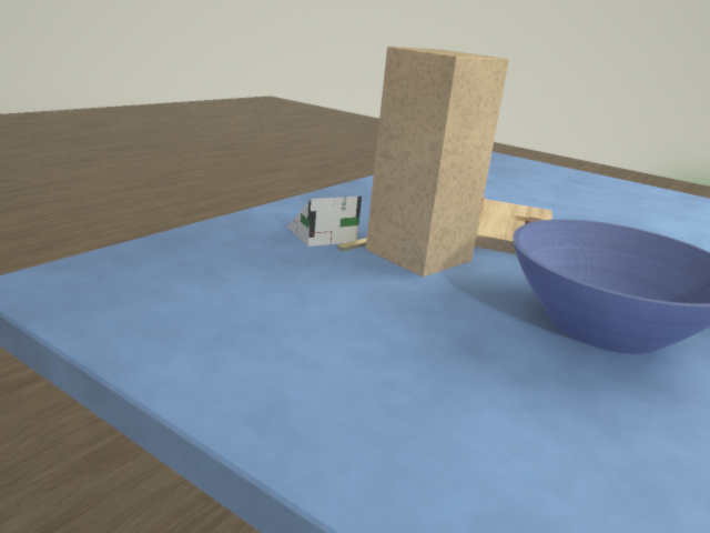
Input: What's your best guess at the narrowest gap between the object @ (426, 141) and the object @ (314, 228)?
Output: 2.0 cm.
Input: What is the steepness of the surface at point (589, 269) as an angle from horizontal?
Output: 52 deg.
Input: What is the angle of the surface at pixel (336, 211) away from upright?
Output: 0 deg.
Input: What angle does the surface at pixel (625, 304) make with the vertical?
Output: 22 deg.
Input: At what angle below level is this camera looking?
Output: 23 deg.
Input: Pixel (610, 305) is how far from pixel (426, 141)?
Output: 19.4 cm.
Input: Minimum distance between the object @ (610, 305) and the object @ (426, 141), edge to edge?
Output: 5.7 cm.
